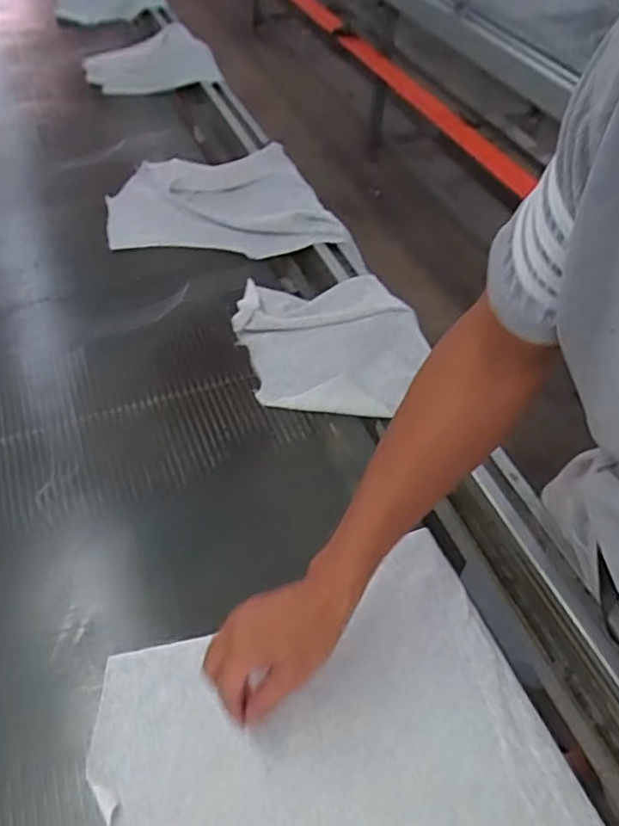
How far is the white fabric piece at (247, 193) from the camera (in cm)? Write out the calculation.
Opposite edges: (106, 235), (348, 230)
Physical span ~ 42.7 cm
Span in the image = sqrt((348 - 106)**2 + (235 - 230)**2) = 242 px
Focal length ~ 620 px
Distance from the camera = focal length * physical span / span in the image = 620 * 42.7 / 242 = 109.4 cm
